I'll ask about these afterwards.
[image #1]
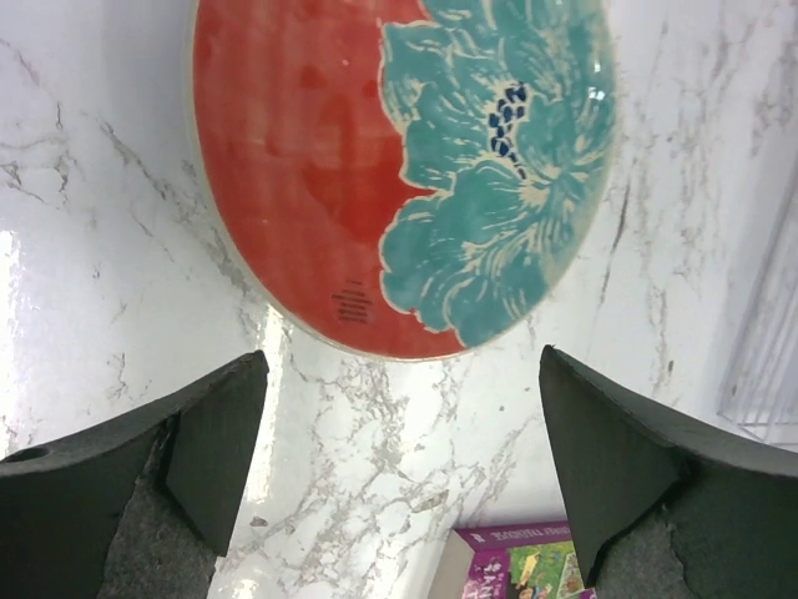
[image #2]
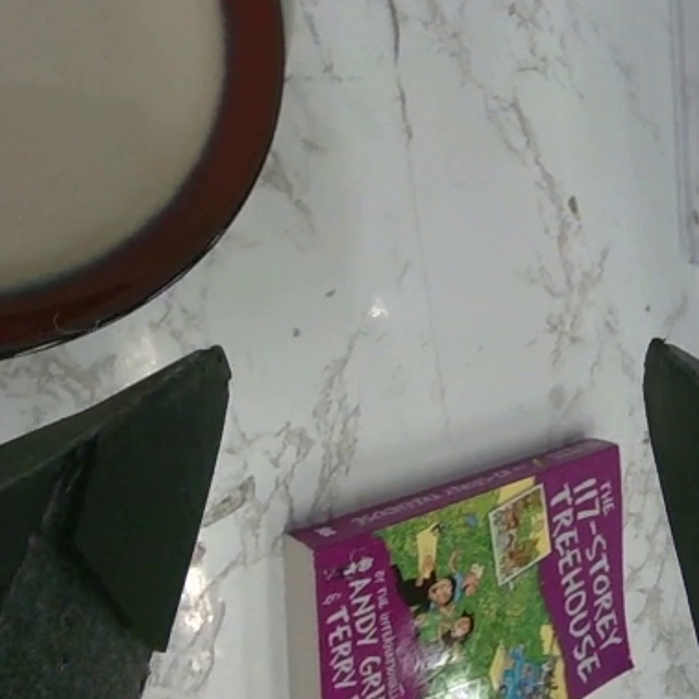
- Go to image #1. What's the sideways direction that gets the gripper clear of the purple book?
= left
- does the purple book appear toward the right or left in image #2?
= right
